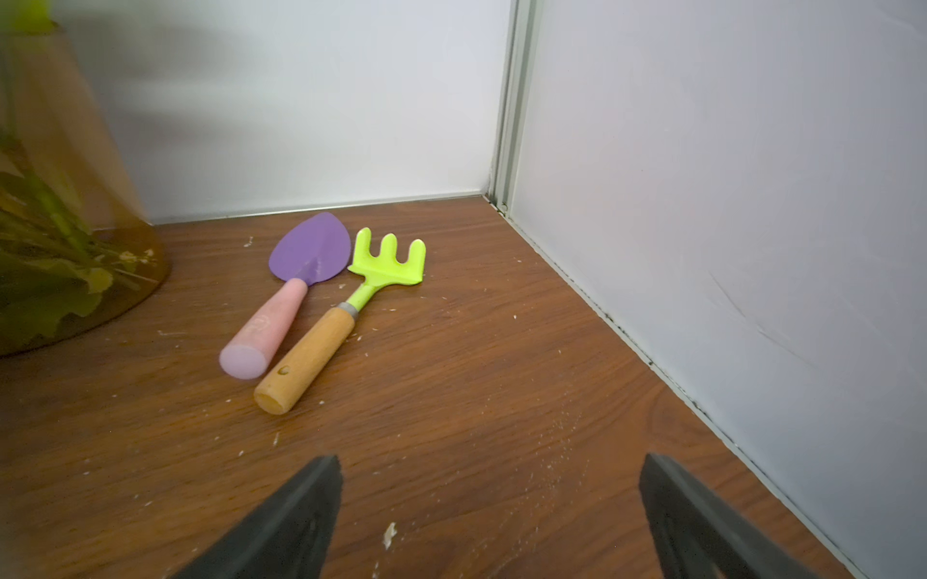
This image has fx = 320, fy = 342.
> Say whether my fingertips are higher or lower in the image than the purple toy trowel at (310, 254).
lower
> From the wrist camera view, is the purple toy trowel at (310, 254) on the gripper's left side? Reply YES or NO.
YES
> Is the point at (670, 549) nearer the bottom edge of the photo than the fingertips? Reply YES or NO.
YES
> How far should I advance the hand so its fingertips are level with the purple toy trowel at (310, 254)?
26.3 cm
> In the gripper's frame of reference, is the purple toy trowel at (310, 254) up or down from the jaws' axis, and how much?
down 3.4 cm
